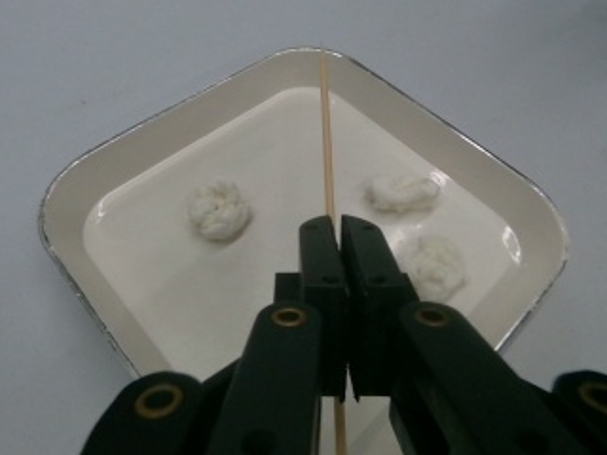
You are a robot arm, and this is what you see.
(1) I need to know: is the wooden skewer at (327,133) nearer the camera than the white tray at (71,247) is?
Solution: No.
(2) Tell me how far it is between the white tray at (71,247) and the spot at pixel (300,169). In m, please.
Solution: 0.094 m.
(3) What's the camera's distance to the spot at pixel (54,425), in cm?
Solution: 12.3 cm.
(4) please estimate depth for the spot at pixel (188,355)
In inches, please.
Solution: 5.3 in.
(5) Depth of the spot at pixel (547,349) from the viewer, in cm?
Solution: 14.5 cm.
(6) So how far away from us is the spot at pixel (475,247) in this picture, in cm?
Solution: 16.3 cm.
